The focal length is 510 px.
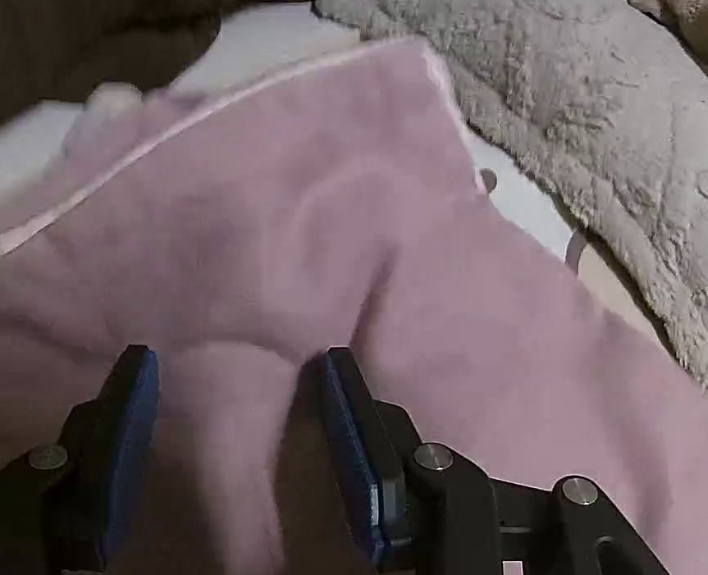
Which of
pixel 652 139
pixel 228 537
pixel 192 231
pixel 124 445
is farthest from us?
pixel 652 139

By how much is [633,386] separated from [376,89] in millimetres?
132

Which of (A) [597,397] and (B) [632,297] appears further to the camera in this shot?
(B) [632,297]

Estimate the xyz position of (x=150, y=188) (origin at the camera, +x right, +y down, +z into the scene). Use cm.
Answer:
(-5.8, -2.8, 13.3)

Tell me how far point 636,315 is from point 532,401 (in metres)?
0.202

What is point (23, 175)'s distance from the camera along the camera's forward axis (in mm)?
223

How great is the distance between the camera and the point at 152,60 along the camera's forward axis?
0.265m

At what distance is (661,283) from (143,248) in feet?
0.982

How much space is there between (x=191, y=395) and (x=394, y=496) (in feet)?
0.208

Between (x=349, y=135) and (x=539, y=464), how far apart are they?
0.368ft

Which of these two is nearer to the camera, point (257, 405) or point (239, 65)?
point (257, 405)

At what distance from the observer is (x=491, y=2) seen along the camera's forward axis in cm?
30.4

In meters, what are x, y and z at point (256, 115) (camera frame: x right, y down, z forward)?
(-0.029, -0.052, 0.145)

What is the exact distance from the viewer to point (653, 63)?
296mm

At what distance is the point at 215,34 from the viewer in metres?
0.306

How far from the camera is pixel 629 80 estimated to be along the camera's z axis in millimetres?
285

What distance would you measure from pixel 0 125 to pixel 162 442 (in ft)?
0.774

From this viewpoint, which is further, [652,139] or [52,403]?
[652,139]

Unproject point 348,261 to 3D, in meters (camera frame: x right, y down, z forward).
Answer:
(-0.002, -0.007, 0.141)

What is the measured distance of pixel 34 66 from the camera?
20.8cm

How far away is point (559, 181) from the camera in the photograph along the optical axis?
1.001 feet

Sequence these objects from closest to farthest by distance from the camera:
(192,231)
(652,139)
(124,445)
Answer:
(124,445)
(192,231)
(652,139)

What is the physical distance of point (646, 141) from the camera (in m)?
0.279
